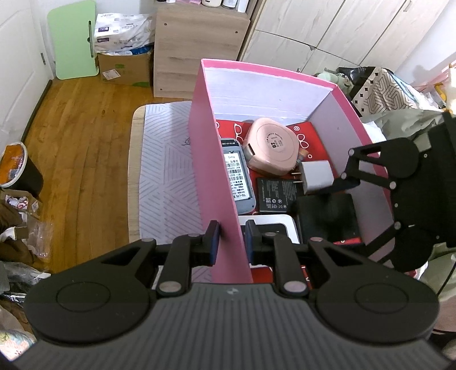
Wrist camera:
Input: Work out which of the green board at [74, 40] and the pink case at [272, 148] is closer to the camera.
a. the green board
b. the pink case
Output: b. the pink case
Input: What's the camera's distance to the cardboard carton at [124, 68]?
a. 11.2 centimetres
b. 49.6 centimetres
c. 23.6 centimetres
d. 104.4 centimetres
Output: d. 104.4 centimetres
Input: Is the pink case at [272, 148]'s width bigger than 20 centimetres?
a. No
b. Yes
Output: a. No
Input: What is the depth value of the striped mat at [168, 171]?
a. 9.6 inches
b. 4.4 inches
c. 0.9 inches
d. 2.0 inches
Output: a. 9.6 inches
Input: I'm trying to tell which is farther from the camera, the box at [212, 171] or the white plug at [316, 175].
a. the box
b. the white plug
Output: b. the white plug
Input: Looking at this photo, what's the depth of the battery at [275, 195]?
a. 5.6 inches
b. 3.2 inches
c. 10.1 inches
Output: c. 10.1 inches
